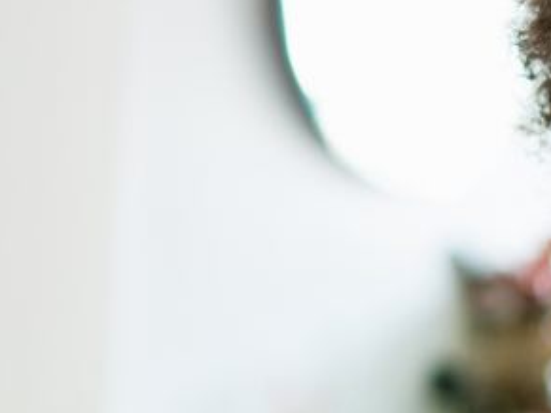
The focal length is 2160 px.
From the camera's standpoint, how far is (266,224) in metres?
3.47

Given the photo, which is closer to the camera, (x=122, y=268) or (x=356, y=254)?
(x=122, y=268)

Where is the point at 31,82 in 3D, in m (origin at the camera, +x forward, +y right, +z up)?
(3.08, -0.34, 0.18)

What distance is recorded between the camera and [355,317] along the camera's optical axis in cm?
370

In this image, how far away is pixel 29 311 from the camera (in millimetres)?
3076

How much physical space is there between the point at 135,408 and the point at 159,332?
0.12m

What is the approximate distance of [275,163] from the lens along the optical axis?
3.50 meters

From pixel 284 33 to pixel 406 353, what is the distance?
701 millimetres

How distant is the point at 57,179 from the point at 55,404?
317 mm

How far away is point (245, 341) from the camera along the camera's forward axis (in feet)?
11.2

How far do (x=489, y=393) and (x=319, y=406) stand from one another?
1.39ft

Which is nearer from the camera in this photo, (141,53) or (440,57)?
(141,53)

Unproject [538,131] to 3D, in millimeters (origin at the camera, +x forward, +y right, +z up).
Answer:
(1433, 175, 50)

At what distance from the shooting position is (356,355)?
12.2ft

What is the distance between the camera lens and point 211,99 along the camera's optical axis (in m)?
3.33

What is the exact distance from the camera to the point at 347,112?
363cm

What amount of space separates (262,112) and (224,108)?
11 centimetres

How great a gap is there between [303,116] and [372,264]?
33cm

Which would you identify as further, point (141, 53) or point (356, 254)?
point (356, 254)

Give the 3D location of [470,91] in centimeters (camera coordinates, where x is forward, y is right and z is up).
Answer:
(390, 35, 21)

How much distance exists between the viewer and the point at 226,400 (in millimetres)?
3365
